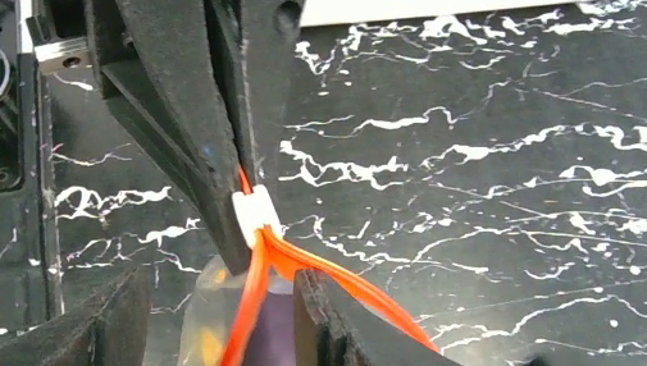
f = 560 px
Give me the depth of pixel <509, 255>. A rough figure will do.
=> Maybe 18 inches.
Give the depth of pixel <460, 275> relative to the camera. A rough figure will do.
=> Close to 17 inches.
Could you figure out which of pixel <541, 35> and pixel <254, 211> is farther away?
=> The farther one is pixel <541, 35>.
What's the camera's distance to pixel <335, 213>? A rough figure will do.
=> 18 inches, roughly.
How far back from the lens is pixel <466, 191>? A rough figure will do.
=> Approximately 19 inches.
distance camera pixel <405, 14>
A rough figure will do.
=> 20 inches, roughly.
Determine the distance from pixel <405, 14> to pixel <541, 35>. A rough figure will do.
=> Roughly 5 inches.
